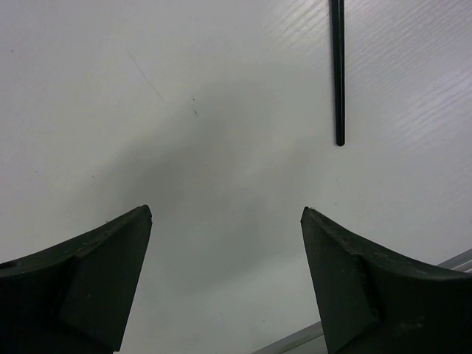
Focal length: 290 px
In order to align with the stick located at 338,74, should the arm translate left or right? Tell me briefly.
Answer: Relative to my fingers, the stick located at 338,74 is on my right.
Moving forward 200 mm along where it's aimed, does the hand stay short of the stick located at 338,74?
Answer: No.
